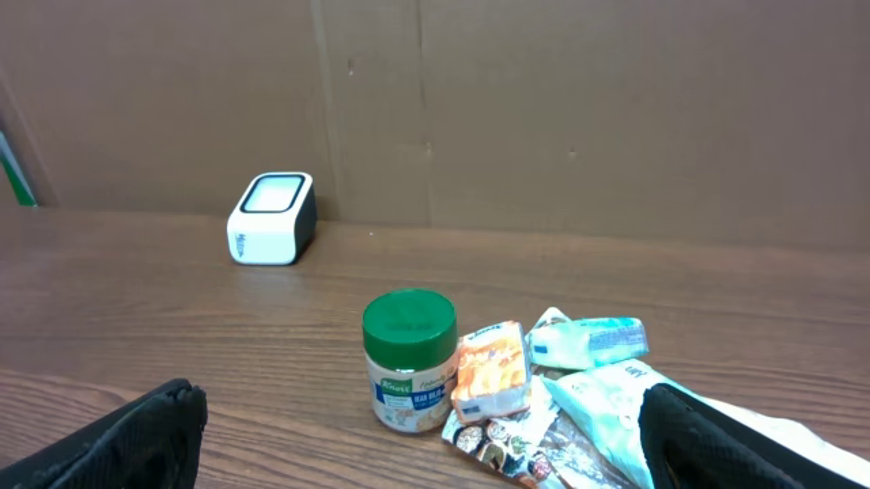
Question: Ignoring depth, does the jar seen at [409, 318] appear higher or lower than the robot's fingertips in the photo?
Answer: Higher

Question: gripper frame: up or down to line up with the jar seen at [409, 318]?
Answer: Down

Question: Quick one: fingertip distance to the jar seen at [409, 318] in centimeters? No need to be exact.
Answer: 21cm

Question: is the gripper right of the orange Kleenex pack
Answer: Nope

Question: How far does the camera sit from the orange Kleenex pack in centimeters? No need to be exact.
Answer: 29cm

